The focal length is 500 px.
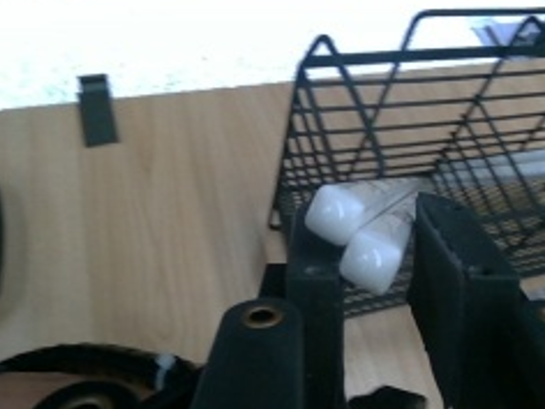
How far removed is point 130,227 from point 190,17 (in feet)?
3.696

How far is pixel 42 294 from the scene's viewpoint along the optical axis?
27.2cm

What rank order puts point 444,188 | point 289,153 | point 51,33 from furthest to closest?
1. point 51,33
2. point 444,188
3. point 289,153

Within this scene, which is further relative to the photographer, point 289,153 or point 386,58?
point 289,153

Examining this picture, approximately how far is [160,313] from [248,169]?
0.106 m

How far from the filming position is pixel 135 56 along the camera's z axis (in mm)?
1221

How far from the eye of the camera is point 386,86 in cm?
22.0

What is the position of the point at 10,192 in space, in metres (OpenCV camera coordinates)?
(-0.146, -0.006, 0.302)

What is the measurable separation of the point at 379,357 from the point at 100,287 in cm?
15.4

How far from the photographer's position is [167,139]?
33.3 cm

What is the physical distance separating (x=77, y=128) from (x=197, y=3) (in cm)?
111.2

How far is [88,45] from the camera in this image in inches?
48.40

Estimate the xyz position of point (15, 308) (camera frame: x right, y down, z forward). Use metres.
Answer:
(-0.127, 0.052, 0.267)

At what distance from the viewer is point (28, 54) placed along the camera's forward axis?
1.201 m

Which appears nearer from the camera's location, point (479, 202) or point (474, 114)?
point (479, 202)

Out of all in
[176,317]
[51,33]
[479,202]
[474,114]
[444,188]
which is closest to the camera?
[176,317]

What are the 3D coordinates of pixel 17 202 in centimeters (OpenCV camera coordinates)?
(-14.1, -0.1, 29.9)

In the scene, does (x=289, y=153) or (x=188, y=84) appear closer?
(x=289, y=153)

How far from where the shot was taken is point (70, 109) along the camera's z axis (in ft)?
1.109

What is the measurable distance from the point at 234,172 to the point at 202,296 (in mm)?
85

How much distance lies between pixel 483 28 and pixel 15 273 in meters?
1.463

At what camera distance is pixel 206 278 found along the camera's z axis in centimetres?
28.5

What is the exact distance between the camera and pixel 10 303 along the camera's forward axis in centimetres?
26.8
